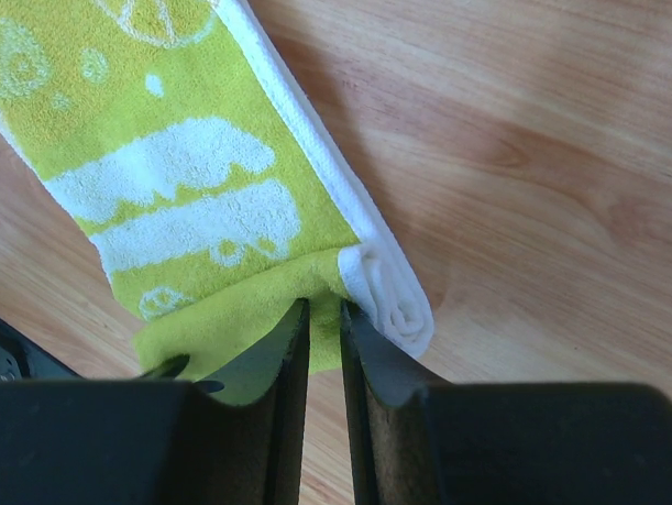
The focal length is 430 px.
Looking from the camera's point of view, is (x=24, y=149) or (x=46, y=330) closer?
(x=24, y=149)

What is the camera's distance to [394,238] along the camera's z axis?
5.25 inches

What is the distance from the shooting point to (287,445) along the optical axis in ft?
0.255

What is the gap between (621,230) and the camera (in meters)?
0.106

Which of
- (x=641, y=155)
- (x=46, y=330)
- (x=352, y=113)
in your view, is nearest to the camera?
(x=641, y=155)

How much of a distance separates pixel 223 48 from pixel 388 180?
0.061 metres

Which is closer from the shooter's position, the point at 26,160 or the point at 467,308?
the point at 467,308

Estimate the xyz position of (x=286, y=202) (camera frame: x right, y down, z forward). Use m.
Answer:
(-0.016, -0.016, 0.135)

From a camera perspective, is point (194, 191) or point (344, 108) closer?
point (344, 108)

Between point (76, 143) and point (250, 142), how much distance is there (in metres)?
0.076

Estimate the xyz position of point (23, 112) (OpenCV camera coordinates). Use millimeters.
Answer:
(-117, -53, 156)

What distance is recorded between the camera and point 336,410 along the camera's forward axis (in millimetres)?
191

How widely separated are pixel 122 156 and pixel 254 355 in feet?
0.333

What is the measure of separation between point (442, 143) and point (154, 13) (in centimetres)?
9.2

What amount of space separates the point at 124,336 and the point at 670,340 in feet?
0.837

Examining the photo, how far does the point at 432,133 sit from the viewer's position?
11.6 centimetres

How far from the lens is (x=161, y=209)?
158 millimetres

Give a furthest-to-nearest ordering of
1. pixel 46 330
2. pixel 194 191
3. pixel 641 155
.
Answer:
1. pixel 46 330
2. pixel 194 191
3. pixel 641 155

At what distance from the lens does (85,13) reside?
0.133 meters

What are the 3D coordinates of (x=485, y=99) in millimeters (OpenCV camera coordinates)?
(37, -38, 106)

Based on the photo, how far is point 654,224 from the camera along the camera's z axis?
102 mm

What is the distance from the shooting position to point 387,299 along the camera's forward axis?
0.436ft

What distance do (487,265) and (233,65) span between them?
95 mm
